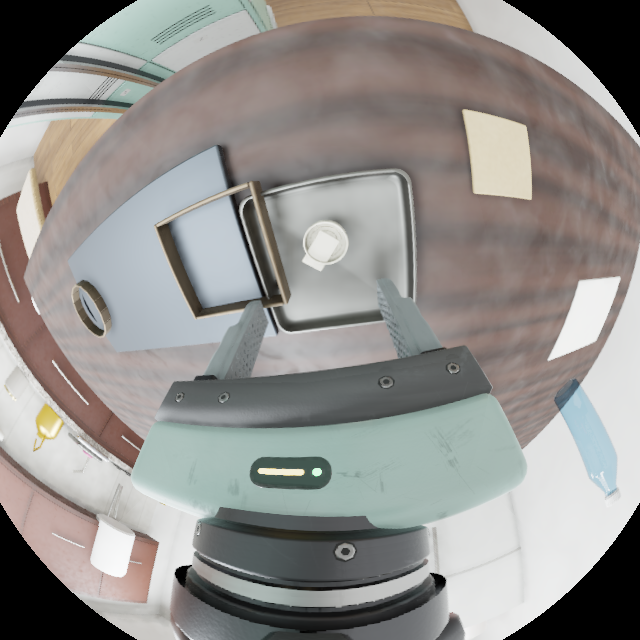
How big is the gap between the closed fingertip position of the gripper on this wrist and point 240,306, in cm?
6.1

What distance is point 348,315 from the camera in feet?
0.580

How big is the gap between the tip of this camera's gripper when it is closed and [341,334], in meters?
0.052

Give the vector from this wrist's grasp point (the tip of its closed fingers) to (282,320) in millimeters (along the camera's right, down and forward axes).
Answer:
(-30, 13, 29)

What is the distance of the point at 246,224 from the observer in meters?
0.131

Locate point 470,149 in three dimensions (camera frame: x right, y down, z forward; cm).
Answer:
(10.3, -11.6, 9.4)

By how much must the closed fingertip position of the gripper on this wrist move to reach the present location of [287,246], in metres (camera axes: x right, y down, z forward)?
(-0.022, -0.039, -0.003)

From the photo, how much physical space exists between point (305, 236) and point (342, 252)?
2.5 centimetres

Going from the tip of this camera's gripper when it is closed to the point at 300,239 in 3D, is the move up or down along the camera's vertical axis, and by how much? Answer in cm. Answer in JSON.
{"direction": "up", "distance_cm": 4.3}

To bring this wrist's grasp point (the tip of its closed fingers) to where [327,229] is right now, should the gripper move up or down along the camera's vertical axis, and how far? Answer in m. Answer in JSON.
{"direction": "up", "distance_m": 0.043}

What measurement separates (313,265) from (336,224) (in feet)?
0.101

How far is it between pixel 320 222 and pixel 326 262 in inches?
1.03

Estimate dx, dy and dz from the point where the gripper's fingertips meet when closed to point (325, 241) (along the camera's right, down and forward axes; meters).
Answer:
(0.004, -0.036, -0.022)

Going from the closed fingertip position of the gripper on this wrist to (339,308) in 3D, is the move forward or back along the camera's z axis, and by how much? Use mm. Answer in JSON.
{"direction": "forward", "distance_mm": 23}

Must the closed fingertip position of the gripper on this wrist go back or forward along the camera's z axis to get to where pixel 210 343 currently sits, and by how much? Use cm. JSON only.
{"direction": "forward", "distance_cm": 6.0}

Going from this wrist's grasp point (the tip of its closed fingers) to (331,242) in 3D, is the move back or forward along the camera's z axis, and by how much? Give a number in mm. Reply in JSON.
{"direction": "back", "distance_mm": 21}

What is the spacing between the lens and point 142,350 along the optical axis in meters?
0.234

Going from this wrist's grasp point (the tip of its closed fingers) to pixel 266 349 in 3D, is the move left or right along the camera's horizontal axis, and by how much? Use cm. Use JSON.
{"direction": "left", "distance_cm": 5.2}

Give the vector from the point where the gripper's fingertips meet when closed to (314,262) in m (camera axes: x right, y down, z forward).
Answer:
(-0.003, -0.024, -0.013)

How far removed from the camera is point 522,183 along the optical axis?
0.096 m
